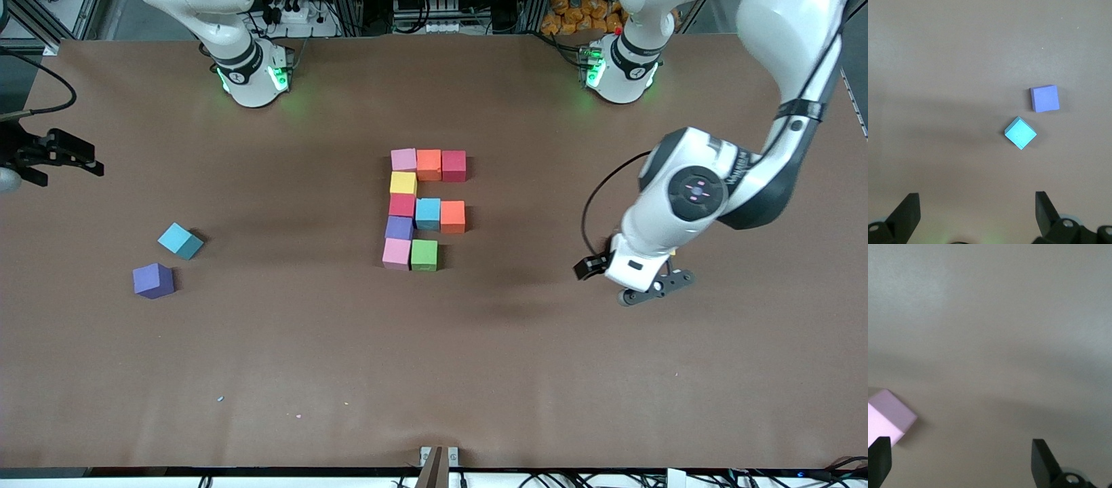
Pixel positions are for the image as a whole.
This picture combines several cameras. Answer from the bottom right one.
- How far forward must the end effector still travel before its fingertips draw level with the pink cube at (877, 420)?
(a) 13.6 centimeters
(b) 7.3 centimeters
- a
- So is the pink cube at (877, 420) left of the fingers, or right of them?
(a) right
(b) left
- b
